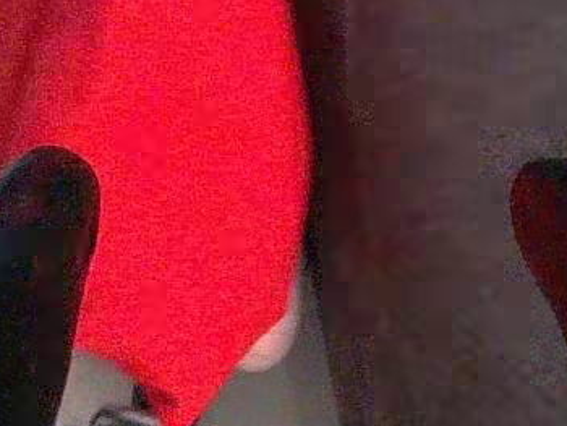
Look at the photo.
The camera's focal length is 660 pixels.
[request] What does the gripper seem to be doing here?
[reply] It seems to be reaching for or handling a soft-looking red item, though the exact task isn't clear.
[request] Guess how far the spot at pixel [478, 8] is from the lens.
[reply] 25.0 cm
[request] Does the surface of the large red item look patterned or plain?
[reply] It looks plain, with a slightly grainy, cloth-like surface and no printed pattern.
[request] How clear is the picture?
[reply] The picture is blurry and grainy, with blocky compression marks.
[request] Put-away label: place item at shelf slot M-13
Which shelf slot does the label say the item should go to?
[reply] Slot M-13
